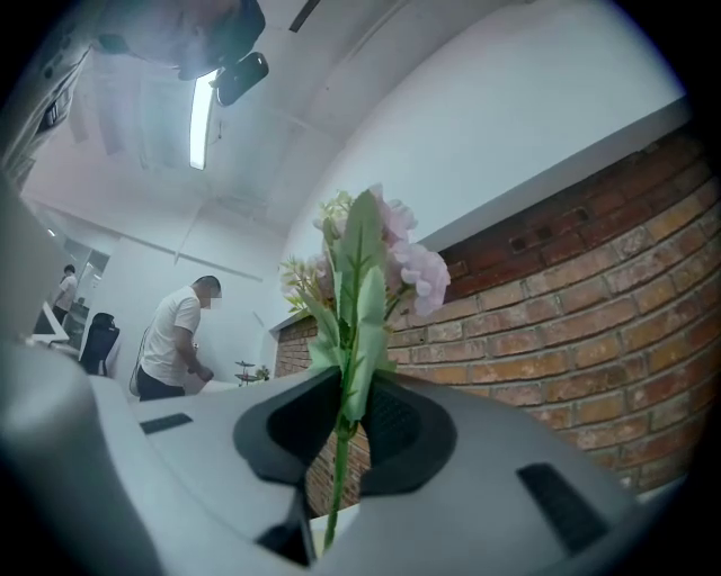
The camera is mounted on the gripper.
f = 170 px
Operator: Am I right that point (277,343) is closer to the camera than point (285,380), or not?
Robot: No.
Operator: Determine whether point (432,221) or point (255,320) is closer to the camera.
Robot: Point (432,221) is nearer.
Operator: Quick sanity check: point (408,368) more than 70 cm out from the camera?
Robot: No.
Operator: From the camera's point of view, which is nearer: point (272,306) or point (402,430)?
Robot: Point (402,430) is nearer.
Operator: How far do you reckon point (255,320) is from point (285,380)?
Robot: Looks like 237.1 cm.
